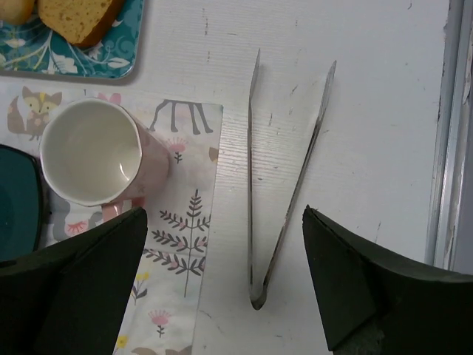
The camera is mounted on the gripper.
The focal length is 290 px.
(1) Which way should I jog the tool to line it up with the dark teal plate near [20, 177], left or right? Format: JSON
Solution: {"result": "left"}
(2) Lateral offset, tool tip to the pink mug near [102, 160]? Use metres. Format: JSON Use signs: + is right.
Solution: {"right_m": -0.117}
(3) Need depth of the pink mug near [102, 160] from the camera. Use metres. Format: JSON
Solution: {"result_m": 0.263}
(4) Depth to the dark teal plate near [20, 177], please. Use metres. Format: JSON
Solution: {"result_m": 0.315}
